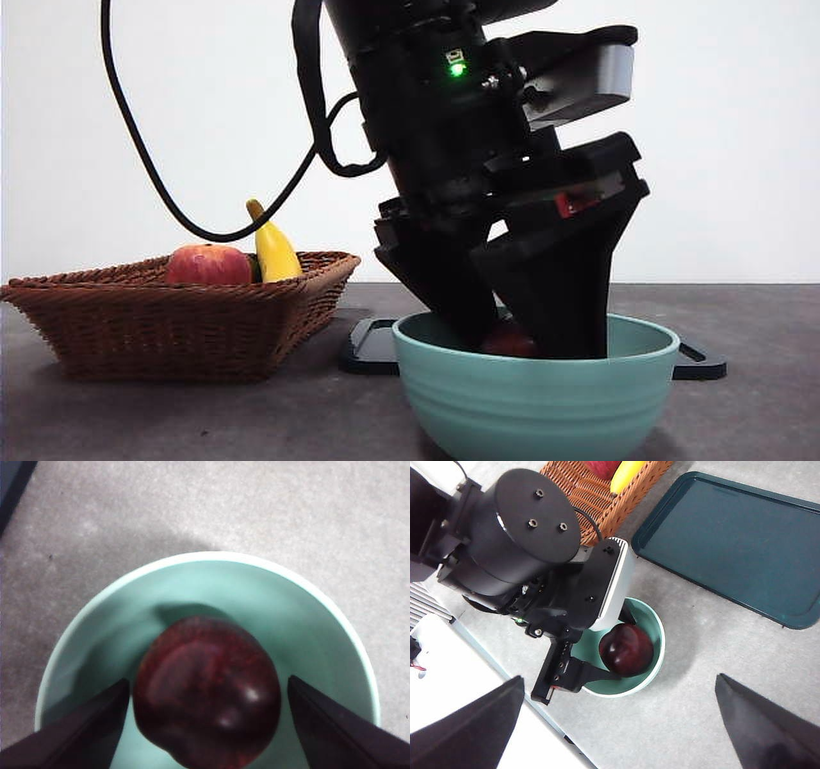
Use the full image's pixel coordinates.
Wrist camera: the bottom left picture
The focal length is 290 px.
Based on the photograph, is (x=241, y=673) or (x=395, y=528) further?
(x=395, y=528)

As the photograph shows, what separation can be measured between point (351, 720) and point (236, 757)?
0.039 m

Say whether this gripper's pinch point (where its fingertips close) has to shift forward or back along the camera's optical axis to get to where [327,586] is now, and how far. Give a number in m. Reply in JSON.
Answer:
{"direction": "forward", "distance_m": 0.042}

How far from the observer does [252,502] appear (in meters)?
0.164

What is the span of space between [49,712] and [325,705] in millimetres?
94

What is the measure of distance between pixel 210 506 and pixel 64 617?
0.325ft

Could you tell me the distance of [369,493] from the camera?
0.169m

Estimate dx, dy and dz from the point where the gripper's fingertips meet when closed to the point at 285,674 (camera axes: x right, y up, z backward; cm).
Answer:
(3.7, 0.0, -2.3)

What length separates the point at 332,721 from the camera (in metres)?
0.086

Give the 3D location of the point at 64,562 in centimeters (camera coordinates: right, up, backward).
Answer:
(-7.8, 2.8, -15.6)

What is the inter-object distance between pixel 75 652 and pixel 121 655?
31 millimetres

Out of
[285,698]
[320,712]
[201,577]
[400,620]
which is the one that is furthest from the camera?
[400,620]

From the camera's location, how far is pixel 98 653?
121mm

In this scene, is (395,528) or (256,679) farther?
(395,528)

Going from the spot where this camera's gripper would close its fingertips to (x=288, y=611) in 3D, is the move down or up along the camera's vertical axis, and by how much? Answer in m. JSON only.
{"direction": "up", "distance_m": 0.031}

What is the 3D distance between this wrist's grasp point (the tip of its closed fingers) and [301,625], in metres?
0.046

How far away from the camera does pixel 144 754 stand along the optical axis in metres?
0.147

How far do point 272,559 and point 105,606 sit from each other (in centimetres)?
9.7

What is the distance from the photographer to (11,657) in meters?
0.153

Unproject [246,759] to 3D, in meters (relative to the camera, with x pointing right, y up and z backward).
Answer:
(0.013, -0.050, -0.101)

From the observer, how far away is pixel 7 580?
15.4 centimetres

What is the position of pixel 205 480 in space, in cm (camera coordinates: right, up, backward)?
(-0.3, 7.5, -16.3)

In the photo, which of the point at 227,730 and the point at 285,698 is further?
the point at 285,698

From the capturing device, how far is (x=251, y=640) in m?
0.115

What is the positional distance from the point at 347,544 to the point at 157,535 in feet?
0.353

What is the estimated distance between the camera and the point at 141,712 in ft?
0.343

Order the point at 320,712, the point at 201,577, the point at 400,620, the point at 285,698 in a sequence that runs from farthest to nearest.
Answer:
the point at 400,620
the point at 285,698
the point at 201,577
the point at 320,712
